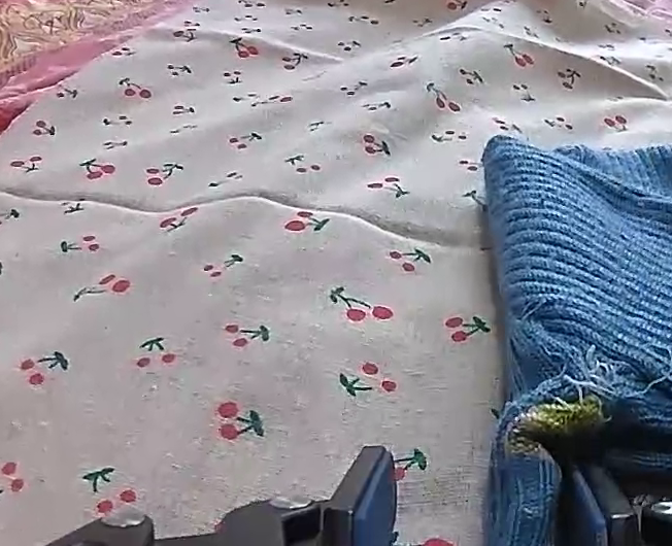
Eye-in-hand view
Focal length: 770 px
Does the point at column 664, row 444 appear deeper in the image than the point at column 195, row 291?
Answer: No
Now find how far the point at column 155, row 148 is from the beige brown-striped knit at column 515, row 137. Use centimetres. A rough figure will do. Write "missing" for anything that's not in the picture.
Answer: missing
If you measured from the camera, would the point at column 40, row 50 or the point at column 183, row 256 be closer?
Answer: The point at column 183, row 256
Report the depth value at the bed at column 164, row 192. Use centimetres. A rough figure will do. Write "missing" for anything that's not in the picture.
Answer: 29 cm
